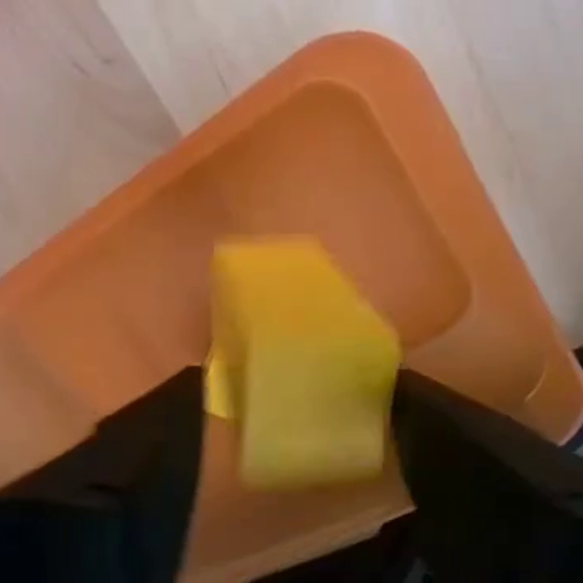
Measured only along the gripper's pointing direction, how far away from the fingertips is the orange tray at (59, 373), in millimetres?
Estimated 109 mm.
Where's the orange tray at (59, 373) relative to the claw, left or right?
My answer: left.
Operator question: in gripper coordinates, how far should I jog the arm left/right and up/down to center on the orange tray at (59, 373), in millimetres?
You'd move 98 mm to the left and 58 mm down.
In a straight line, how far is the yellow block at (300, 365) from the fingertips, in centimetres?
My estimate: 1.2 cm.
